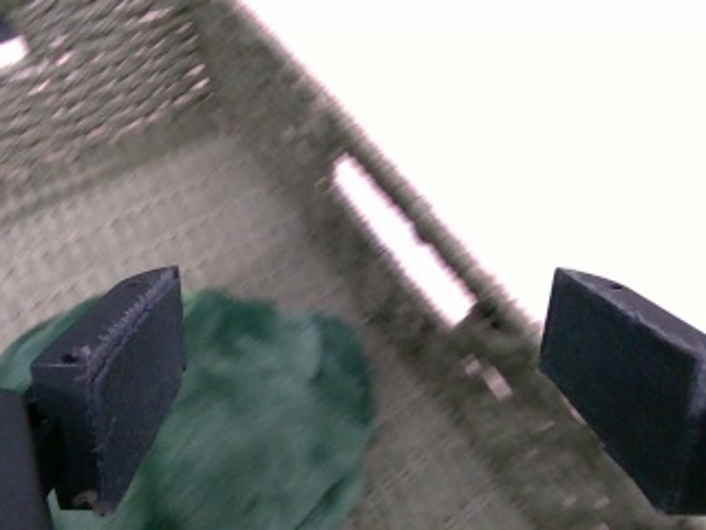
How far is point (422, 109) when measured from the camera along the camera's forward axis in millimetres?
339

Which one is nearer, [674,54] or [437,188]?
[437,188]

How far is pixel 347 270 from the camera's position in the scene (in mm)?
254

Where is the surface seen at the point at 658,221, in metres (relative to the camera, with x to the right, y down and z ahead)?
(0.189, -0.027, 0.309)

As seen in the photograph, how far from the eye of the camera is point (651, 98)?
362mm

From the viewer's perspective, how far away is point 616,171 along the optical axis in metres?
0.326

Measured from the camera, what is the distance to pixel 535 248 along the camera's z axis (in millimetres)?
292

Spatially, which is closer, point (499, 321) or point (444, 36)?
point (499, 321)

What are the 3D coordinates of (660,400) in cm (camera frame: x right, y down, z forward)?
(4.5, 2.0, 7.2)

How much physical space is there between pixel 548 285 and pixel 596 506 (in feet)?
0.448

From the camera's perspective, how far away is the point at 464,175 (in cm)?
31.4

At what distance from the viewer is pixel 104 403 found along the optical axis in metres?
0.065

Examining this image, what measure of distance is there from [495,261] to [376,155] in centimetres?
14.1

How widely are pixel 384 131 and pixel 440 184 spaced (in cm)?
5.5

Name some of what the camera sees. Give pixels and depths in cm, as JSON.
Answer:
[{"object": "green cloth", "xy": [281, 420], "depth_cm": 20.4}, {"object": "basket wall", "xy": [384, 237], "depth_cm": 20.4}]

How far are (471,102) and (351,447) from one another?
0.252 m

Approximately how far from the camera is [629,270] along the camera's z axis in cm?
29.0

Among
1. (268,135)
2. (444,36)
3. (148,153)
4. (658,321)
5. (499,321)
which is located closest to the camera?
(658,321)
